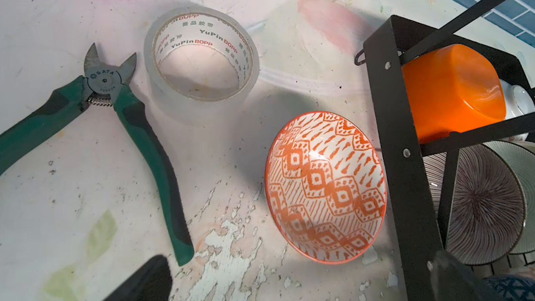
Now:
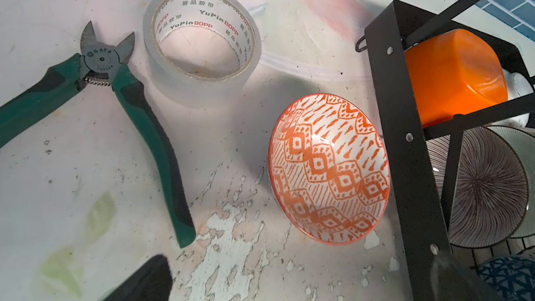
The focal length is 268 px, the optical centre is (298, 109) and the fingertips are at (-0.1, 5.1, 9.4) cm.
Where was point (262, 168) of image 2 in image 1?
[260, 185]
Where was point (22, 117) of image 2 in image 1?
[27, 139]
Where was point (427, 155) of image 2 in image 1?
[423, 171]
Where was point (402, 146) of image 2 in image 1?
[399, 161]
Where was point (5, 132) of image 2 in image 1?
[11, 154]
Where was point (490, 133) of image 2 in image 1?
[486, 150]
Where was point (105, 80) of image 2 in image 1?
[107, 101]
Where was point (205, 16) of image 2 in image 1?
[205, 35]
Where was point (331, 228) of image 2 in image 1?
[327, 246]
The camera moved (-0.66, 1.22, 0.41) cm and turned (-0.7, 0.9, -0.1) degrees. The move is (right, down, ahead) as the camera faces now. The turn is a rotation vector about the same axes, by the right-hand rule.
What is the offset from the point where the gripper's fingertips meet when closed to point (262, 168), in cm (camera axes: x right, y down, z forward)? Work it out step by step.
Match in image 1: (260, 185)
Lens distortion: small, but non-square pixels can throw off triangulation
Estimated depth ≈ 25.3 cm
Right of the camera ≈ -3.4 cm
Down from the camera ≈ 5.2 cm
Offset = (right, down, depth) - fingertips = (-3.4, 5.2, 25.3) - (-0.1, 5.1, 9.4) = (-3.3, 0.1, 15.9) cm
Between the fingers? no
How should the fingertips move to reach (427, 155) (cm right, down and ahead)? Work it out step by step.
Match in image 1: (423, 171)
Lens distortion: small
Corrected for the turn = (423, 171) rotated by (0.7, -0.9, 0.1) degrees = (417, 167)
Disparity in y = 167 - 155 = 12 px
Pixels from centre = 167 - 109 = 58 px
Depth = (focal length · move down - pixels from centre · move ahead) / disparity = (268 · 1.22 - 58 · 0.41) / 12 = (326.96 - 23.78) / 12 = 303.18 / 12 = 25.3 cm
Right of the camera ≈ 12.1 cm
Down from the camera ≈ 4.0 cm
Offset = (right, down, depth) - fingertips = (12.1, 4.0, 25.3) - (-0.1, 5.1, 9.4) = (12.2, -1.1, 15.9) cm
Between the fingers? no
